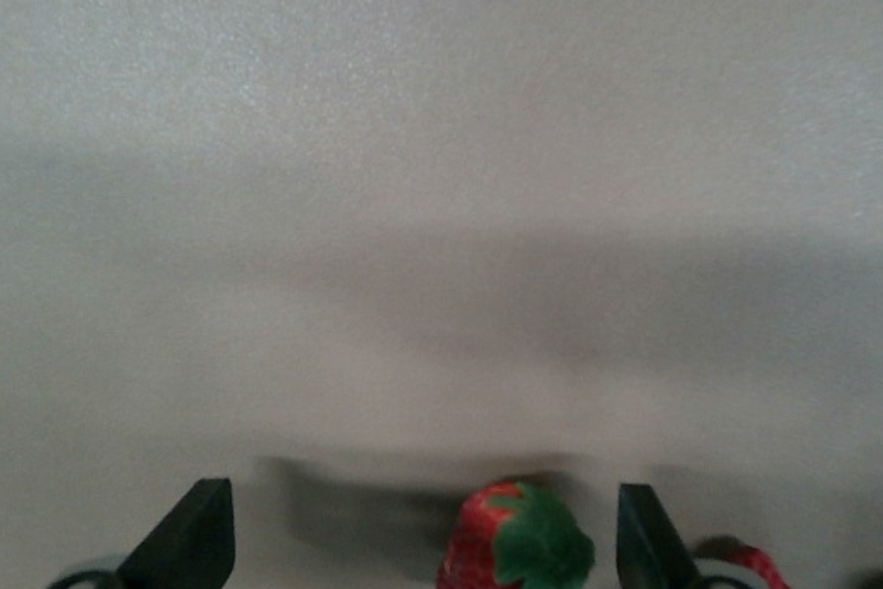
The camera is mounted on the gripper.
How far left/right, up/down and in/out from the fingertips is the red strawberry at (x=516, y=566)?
20 mm to the right; 4 mm down; 23 mm back
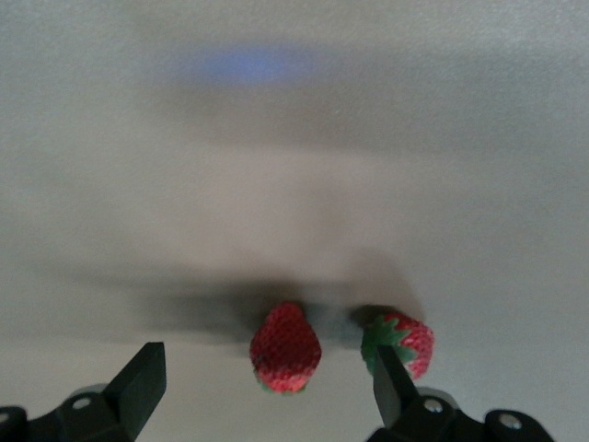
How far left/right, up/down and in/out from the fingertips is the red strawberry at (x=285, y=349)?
6 mm to the right; 9 mm up; 16 mm back
